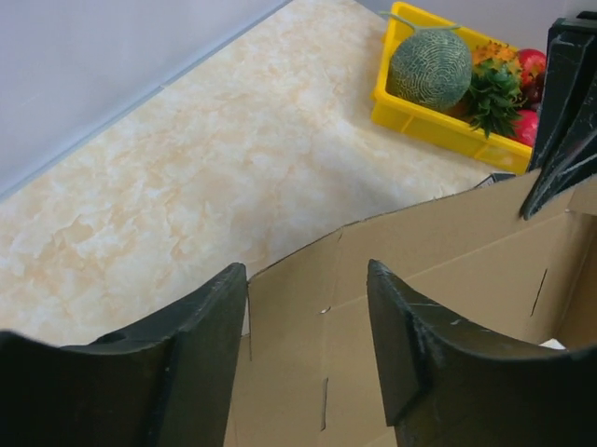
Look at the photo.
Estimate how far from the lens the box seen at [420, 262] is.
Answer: 9.5 in
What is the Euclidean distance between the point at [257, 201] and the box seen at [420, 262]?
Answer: 10.0 in
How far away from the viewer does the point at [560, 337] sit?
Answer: 14.9 in
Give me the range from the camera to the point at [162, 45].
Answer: 18.3 in
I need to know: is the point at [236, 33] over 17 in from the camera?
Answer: yes
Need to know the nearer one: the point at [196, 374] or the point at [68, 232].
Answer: the point at [196, 374]
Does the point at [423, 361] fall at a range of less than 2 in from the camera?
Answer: no
